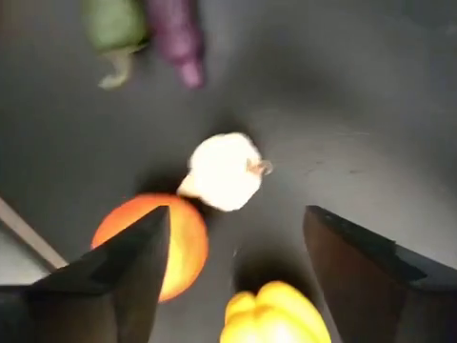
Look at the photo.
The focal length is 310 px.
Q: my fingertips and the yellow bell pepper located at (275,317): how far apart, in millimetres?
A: 126 mm
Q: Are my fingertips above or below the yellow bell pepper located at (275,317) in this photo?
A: above
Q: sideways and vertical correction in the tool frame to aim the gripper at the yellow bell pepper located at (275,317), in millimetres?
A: 29 mm right, 106 mm down
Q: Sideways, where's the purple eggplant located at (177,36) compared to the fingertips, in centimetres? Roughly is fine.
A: 3 cm left
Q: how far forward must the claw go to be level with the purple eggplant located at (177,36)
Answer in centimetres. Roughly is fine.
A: 9 cm
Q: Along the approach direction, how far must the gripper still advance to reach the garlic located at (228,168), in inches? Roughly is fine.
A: 3 in
